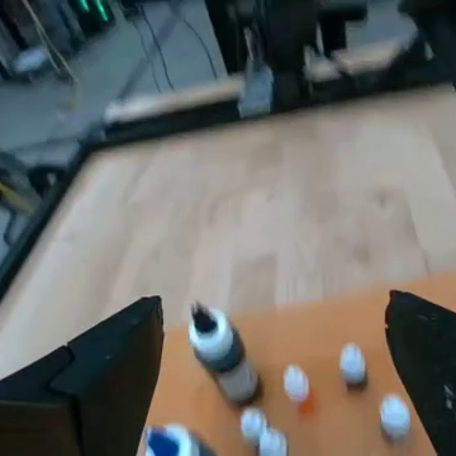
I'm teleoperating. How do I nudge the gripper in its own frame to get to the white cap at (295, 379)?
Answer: right by 1.5 in, then down by 6.1 in, then forward by 6.2 in
